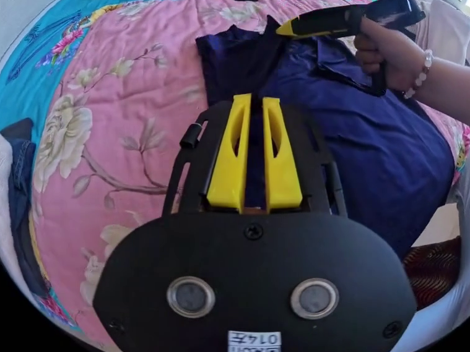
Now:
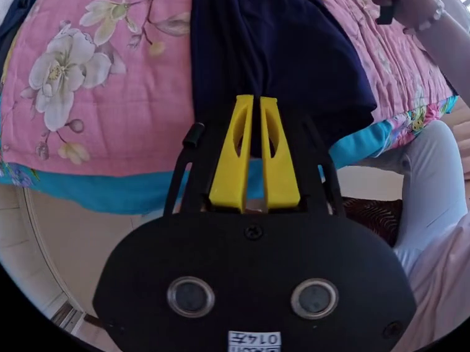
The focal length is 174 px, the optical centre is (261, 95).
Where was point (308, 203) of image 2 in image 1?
on the gripper
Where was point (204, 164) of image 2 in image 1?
on the gripper
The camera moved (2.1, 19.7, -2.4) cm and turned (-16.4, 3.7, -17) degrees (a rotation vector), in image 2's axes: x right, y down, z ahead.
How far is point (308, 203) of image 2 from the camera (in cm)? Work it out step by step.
Same point in image 1: it moves with the camera, so can't triangulate
Depth by eye: about 5.9 cm
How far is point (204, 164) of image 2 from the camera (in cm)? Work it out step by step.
Same point in image 1: it moves with the camera, so can't triangulate
Depth by eye: about 7.1 cm
